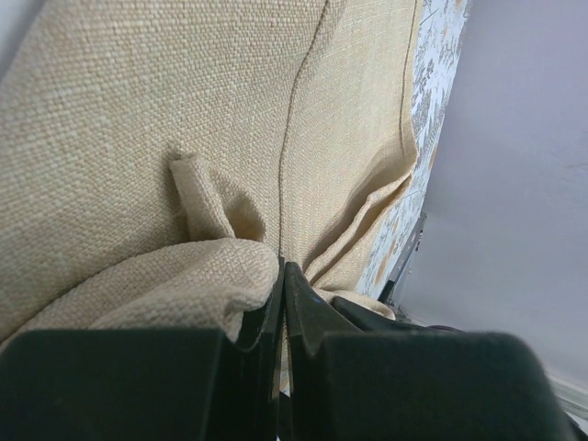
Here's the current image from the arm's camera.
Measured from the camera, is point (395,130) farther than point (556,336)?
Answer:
no
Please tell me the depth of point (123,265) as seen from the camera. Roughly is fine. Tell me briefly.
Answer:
Approximately 0.08m.
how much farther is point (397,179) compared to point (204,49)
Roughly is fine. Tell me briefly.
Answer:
0.19m behind.
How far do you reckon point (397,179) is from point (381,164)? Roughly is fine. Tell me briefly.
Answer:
approx 0.02m
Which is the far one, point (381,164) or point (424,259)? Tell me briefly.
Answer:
Point (424,259) sits farther back.
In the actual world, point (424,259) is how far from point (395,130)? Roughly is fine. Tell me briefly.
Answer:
Roughly 0.52m in a straight line.
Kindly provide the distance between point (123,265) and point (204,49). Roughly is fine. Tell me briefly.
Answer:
It's about 0.05m.
